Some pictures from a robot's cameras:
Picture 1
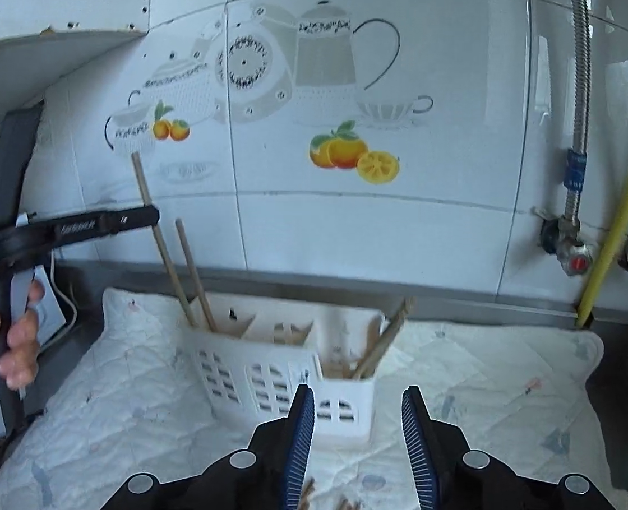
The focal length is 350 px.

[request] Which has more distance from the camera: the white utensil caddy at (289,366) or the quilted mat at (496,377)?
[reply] quilted mat
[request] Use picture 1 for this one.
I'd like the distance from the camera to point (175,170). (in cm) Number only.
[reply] 44
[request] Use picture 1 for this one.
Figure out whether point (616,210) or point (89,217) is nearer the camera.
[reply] point (89,217)
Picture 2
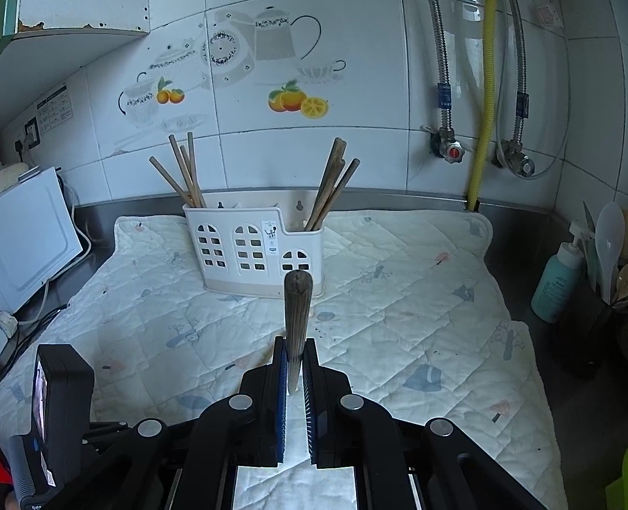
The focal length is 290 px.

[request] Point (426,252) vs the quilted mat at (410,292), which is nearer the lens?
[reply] quilted mat at (410,292)
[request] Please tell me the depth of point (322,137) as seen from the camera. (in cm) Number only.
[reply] 46
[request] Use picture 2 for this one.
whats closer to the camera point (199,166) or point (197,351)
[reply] point (197,351)
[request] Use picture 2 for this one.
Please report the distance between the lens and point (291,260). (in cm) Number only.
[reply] 39
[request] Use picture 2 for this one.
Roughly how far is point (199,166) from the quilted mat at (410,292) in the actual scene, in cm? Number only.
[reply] 44
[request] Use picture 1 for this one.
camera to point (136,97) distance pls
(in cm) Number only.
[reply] 41
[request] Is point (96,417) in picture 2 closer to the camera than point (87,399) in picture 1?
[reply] Yes.
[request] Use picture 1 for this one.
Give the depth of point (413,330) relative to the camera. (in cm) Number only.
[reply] 39
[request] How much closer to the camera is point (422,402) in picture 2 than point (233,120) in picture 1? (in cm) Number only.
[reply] 13
